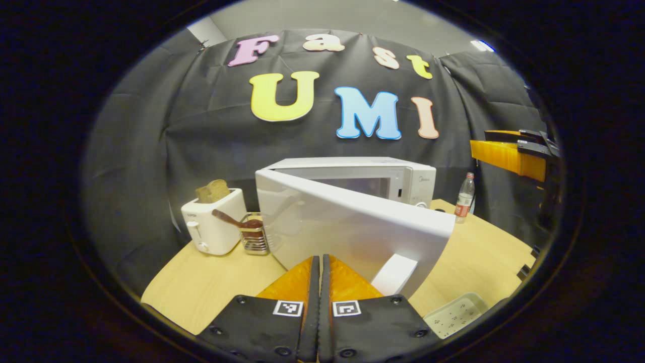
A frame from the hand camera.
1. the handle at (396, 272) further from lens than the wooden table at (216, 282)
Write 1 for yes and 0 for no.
0
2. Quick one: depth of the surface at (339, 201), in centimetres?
15.1 centimetres
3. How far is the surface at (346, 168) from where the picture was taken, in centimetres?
35.0 centimetres
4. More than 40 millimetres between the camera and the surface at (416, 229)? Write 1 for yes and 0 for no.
1
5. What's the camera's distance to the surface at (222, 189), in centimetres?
45.9 centimetres
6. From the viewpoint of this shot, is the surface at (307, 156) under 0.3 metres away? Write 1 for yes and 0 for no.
0
